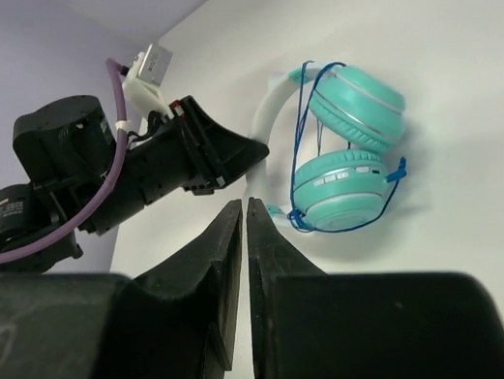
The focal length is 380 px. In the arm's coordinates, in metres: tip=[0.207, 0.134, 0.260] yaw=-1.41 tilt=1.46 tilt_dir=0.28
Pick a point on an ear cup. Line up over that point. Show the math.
Ear cup: pixel (351, 103)
Where the gripper would land: (484, 291)
Error right in the picture ~ -0.025 m
Error up in the picture ~ 0.141 m
Picture right, in the arm's axes = (cos(yaw), sin(yaw)) = (cos(-1.41), sin(-1.41)) = (0.160, -0.987)
Picture up, in the arm's axes = (-sin(yaw), cos(yaw)) = (0.987, 0.160)
Move = error right * picture right + error up * picture up = -0.025 * (0.160, -0.987) + 0.141 * (0.987, 0.160) = (0.135, 0.047) m
Goal = tip + move = (0.207, 0.134) + (0.135, 0.047) = (0.342, 0.181) m
Length of the move = sqrt(0.135**2 + 0.047**2) = 0.143 m
Lined up to begin with (within 0.02 m)? 0.143 >= 0.02, so no
